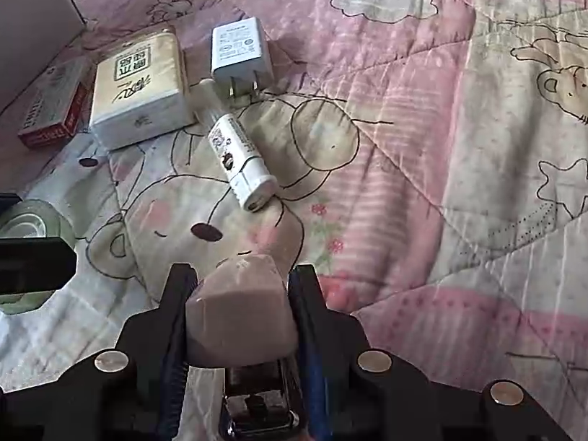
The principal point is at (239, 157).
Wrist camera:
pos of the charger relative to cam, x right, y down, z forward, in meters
(0.002, -0.051, 0.231)
